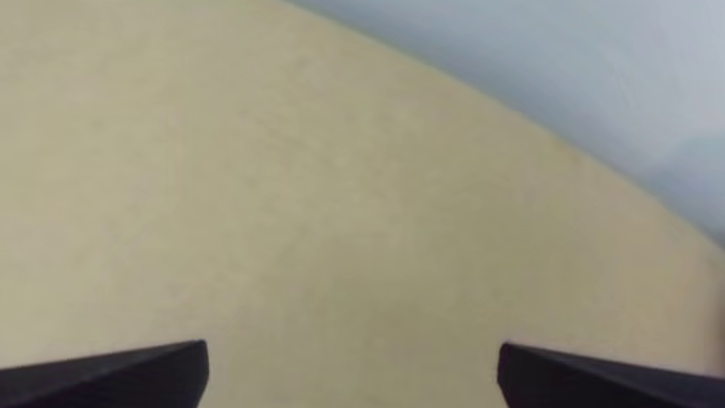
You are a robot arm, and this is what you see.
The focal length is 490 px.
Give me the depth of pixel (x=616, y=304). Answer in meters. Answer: ~0.437 m
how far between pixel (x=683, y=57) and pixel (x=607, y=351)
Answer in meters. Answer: ~0.304 m
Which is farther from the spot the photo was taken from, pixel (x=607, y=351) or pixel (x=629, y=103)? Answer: pixel (x=629, y=103)
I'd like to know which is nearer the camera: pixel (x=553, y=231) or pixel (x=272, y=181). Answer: pixel (x=272, y=181)
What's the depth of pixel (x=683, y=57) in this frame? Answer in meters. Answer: ~0.406 m
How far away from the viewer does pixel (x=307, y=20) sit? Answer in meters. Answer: ~0.426 m
